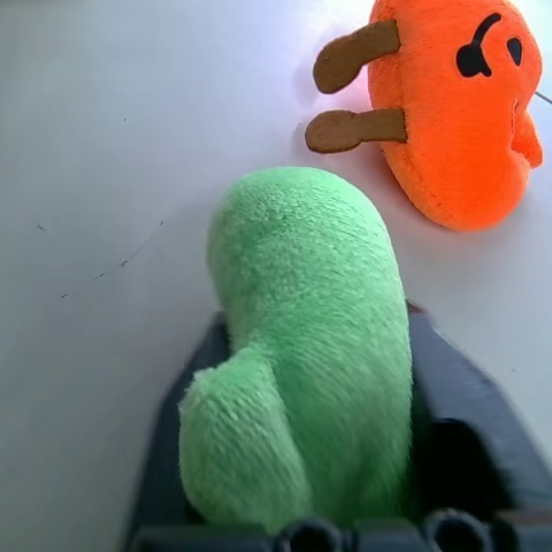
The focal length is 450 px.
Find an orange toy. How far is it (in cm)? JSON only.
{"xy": [455, 63], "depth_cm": 14.2}
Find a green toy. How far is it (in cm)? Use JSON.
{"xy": [297, 426], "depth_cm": 6.0}
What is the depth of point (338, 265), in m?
0.073
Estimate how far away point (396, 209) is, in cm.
15.9
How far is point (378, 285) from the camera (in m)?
0.073
